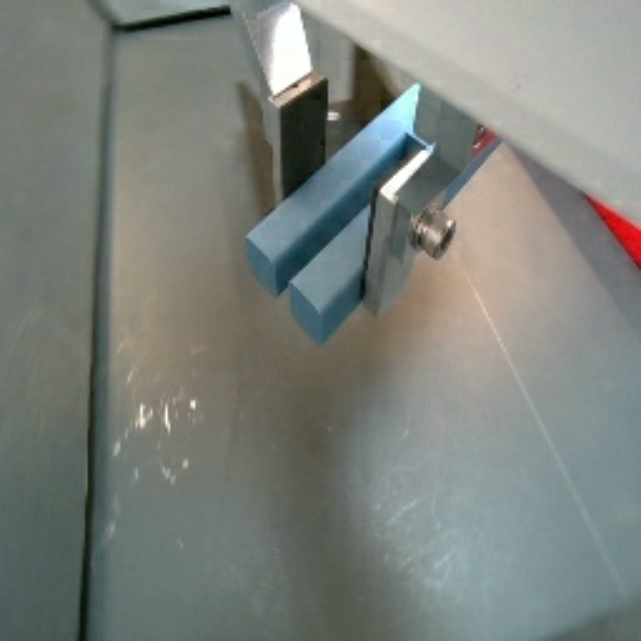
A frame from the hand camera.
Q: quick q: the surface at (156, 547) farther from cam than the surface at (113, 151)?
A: no
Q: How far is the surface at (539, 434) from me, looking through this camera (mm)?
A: 222 millimetres
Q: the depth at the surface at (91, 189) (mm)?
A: 299 millimetres
